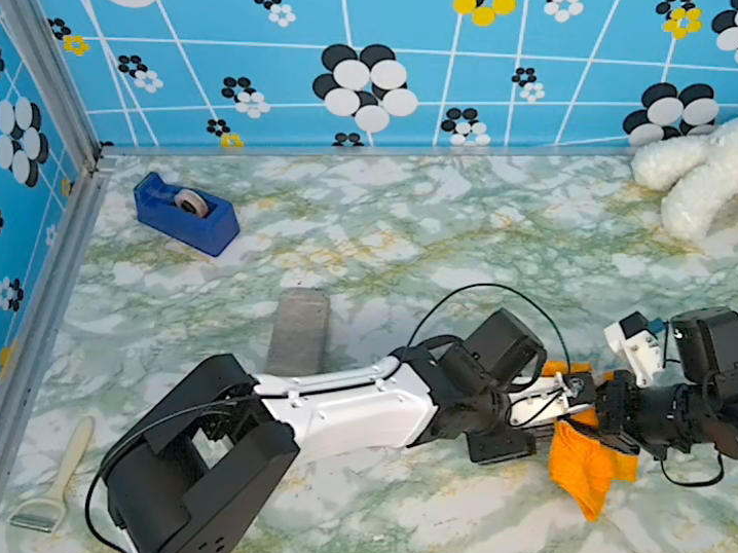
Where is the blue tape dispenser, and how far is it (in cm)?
(208, 225), 105.6 cm
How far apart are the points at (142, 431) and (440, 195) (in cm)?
72.7
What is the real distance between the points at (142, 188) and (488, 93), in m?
0.545
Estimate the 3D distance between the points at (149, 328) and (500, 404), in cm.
50.8
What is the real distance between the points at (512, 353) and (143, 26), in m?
0.726
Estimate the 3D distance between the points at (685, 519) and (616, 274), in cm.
33.8
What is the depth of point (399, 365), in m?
0.653
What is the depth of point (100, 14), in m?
1.072
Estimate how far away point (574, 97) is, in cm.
119.2
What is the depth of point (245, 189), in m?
1.182
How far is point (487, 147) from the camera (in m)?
1.267
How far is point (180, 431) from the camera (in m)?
0.501
